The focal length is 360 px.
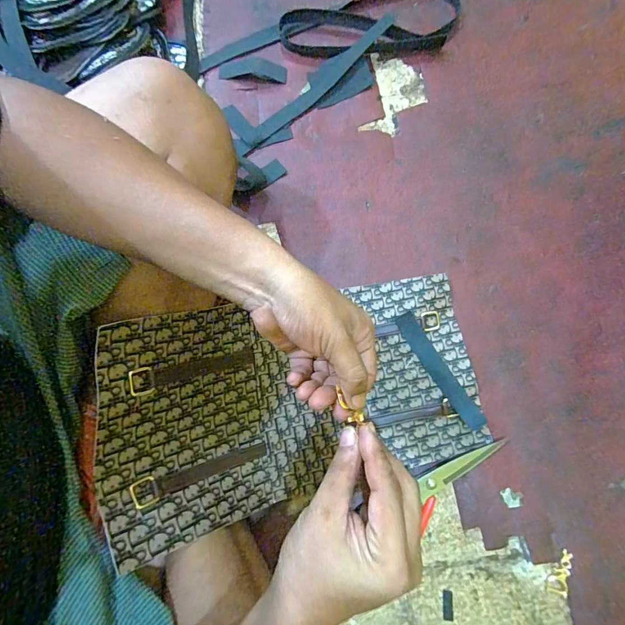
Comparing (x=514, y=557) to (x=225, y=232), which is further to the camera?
(x=514, y=557)

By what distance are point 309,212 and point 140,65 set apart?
24.9 cm

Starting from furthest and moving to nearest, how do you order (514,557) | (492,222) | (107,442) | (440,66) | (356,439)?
(440,66)
(492,222)
(514,557)
(107,442)
(356,439)

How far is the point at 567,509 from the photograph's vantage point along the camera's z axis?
16.08 inches

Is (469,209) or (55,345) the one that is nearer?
(55,345)

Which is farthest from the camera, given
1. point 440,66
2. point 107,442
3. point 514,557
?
point 440,66

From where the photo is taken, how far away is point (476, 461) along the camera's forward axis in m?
0.417

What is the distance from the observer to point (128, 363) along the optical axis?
0.328 m

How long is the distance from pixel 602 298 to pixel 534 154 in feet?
0.744

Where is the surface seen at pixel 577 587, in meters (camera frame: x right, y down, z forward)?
(0.293, 0.302, 0.398)

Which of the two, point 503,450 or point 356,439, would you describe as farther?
point 503,450

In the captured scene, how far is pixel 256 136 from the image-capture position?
1.752 feet

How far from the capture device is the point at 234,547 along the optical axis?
1.173 feet

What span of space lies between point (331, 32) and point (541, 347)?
0.575 metres

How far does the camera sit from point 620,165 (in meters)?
0.492

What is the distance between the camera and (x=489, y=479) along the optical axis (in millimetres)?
417

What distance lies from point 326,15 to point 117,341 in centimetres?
60.0

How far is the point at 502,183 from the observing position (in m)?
0.504

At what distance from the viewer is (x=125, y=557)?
30.3 cm

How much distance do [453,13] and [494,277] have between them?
0.427 m

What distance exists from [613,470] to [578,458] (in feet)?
0.137

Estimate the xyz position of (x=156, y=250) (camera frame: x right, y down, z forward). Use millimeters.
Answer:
(-116, -47, 278)

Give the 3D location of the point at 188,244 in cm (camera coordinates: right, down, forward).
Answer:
(-9.1, -5.0, 27.1)
